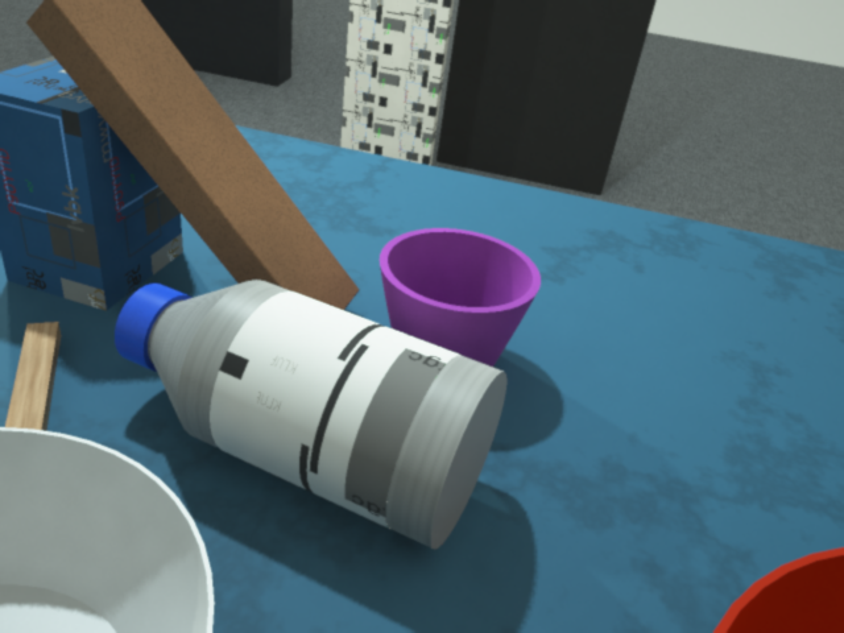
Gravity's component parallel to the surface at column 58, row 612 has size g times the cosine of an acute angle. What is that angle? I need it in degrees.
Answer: 90°
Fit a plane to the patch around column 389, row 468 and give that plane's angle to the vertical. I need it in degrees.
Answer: 22°
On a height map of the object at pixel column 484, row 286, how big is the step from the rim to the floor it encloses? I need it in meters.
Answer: 0.044 metres
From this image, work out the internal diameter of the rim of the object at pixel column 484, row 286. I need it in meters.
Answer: 0.060 metres
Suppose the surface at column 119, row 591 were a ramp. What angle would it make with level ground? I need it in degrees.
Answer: 57°
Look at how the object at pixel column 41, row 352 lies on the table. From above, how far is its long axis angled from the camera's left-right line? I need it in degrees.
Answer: 73°
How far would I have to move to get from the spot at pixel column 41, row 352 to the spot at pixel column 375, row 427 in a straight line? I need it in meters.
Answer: 0.154 metres
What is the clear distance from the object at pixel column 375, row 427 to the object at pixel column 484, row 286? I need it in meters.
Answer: 0.022 metres
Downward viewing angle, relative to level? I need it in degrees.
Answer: 34°
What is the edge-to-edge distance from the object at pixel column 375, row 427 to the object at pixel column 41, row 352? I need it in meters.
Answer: 0.031 metres
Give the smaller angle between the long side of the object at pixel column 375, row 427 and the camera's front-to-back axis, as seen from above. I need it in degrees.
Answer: 70°
